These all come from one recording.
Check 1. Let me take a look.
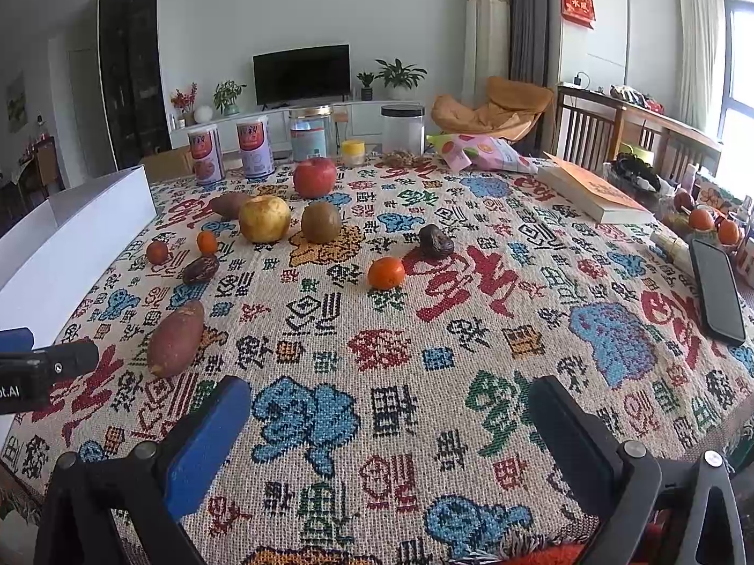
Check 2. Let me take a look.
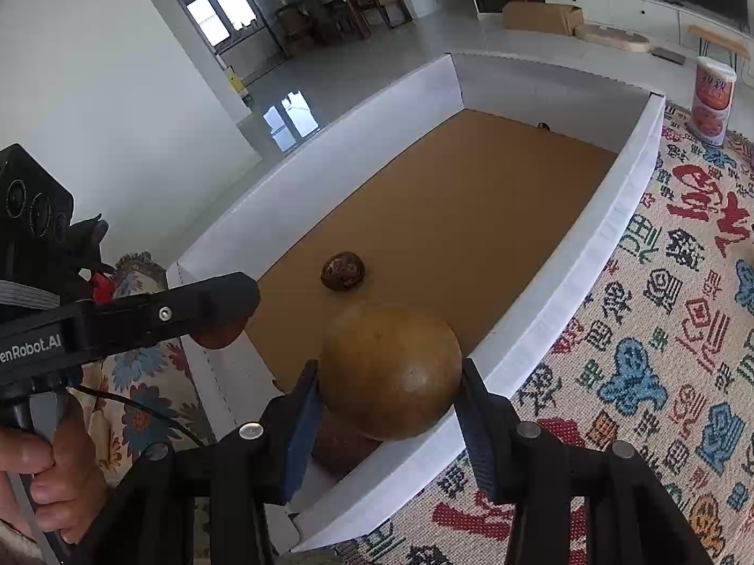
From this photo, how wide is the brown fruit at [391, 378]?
4.7 cm.
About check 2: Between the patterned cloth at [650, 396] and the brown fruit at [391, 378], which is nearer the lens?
The brown fruit.
